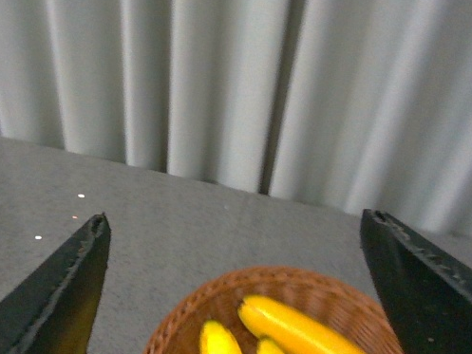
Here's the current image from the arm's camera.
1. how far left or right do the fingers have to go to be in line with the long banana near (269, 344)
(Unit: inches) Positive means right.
+2.4
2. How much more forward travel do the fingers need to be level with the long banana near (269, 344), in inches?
4.9
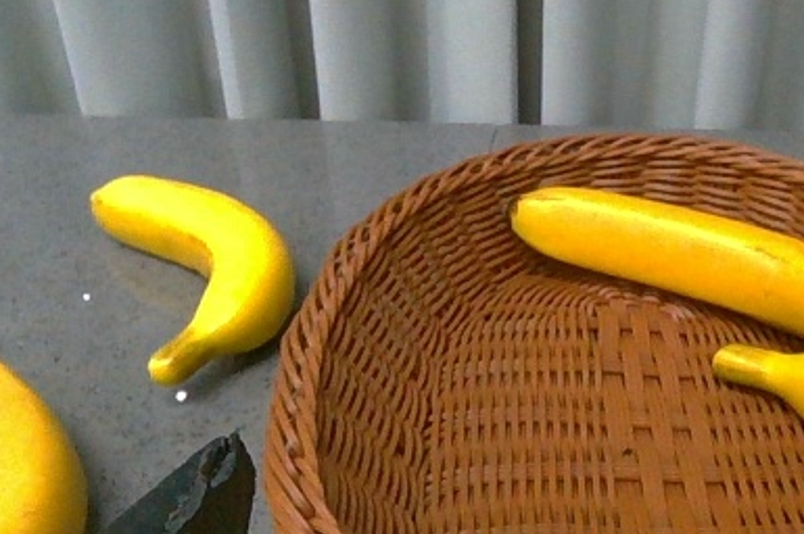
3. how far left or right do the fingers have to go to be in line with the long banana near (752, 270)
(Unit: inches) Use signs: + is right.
+3.9
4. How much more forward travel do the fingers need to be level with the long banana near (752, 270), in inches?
8.9
